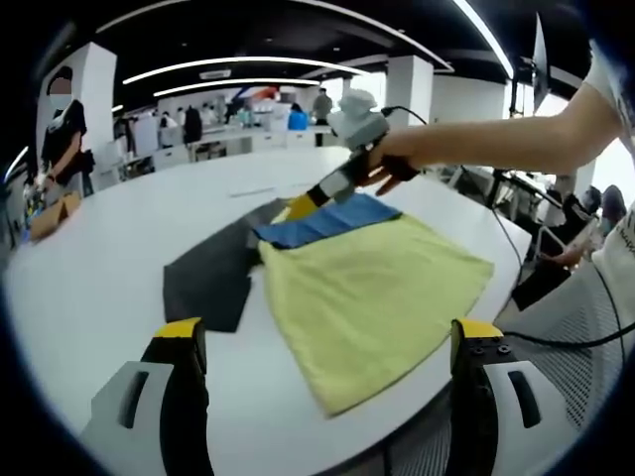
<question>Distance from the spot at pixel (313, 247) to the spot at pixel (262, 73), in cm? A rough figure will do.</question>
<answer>Approximately 665 cm.</answer>
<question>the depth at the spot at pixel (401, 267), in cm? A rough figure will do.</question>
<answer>About 32 cm.</answer>
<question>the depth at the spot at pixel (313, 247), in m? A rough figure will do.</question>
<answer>Roughly 0.34 m.</answer>
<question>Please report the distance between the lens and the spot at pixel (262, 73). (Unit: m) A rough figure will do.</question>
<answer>It's roughly 4.65 m from the lens.</answer>
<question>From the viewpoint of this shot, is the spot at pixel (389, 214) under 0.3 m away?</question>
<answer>No.</answer>
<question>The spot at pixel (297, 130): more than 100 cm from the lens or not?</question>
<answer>Yes.</answer>
